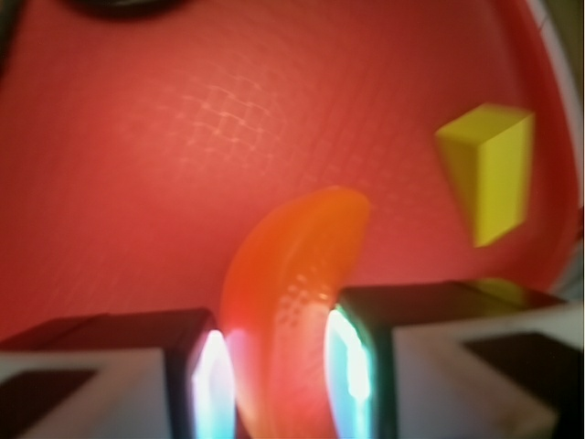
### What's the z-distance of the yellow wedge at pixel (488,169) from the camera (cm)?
12.4 centimeters

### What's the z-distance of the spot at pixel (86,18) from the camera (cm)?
10.4 centimeters

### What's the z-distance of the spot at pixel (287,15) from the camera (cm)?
11.6 centimeters

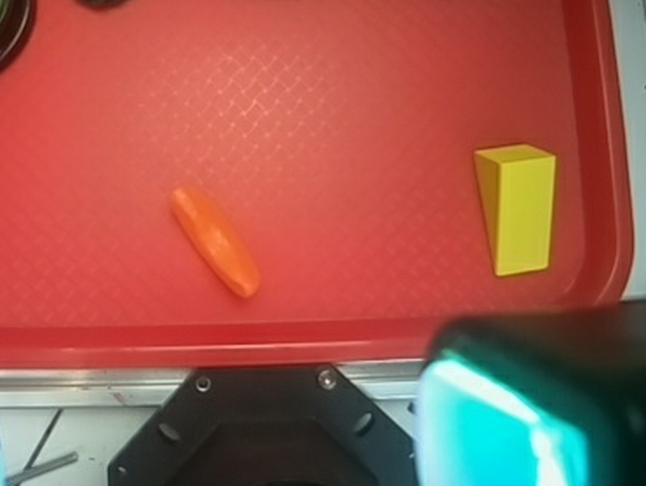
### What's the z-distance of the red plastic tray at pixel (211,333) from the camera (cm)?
27.8 centimeters

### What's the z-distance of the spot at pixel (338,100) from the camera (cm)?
29.8 centimeters

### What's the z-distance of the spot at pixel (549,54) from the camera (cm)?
32.0 centimeters

